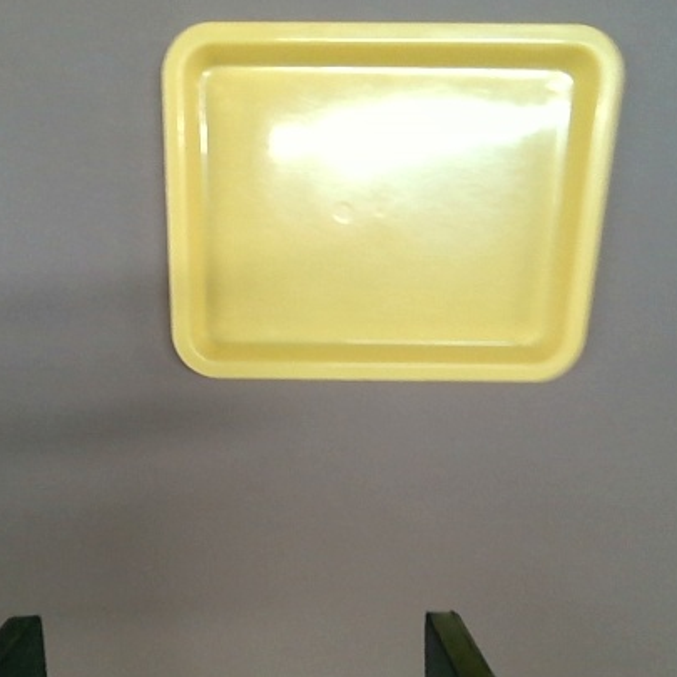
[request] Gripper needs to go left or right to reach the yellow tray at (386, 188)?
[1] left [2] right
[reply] 2
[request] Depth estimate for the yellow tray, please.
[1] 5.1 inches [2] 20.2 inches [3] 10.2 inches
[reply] 2
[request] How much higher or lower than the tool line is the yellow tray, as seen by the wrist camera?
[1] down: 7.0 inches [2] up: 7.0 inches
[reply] 2
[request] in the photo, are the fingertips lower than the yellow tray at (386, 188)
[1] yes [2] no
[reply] 1
